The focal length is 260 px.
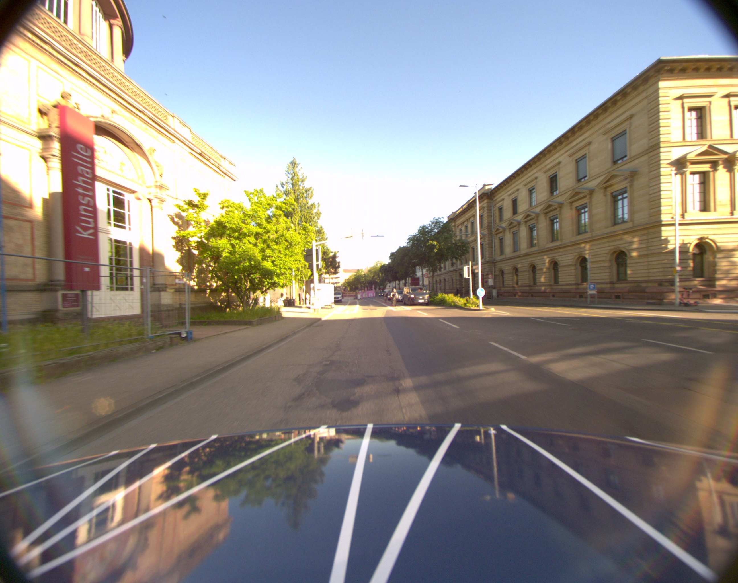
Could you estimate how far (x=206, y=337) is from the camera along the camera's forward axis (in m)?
9.48

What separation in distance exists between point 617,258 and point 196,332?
3000 centimetres

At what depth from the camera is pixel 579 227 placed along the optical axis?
81.7 feet

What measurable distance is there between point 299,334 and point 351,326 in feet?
9.55

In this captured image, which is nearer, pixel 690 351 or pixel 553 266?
pixel 690 351

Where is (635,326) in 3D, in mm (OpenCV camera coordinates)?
(10116, 1232, 9908)

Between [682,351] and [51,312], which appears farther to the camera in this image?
[51,312]

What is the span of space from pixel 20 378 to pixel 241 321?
318 inches

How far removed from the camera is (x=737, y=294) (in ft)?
57.2

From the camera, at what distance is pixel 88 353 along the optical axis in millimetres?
5631

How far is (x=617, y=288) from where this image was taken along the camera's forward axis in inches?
841

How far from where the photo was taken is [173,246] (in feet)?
42.5

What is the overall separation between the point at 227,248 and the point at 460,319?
466 inches

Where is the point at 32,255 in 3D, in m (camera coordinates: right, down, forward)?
(-10.16, -1.16, 7.80)

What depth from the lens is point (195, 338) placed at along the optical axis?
366 inches

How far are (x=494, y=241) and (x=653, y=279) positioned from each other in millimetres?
22622

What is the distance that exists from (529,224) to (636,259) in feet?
44.7

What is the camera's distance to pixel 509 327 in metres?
10.5

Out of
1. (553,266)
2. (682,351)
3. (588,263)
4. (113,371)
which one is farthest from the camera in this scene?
(553,266)

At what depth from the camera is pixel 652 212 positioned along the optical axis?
18512 millimetres

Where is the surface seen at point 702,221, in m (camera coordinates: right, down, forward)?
(22.26, -4.90, 17.39)

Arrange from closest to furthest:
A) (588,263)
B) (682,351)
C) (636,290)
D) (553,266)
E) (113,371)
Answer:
1. (113,371)
2. (682,351)
3. (636,290)
4. (588,263)
5. (553,266)

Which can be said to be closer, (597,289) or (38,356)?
(38,356)
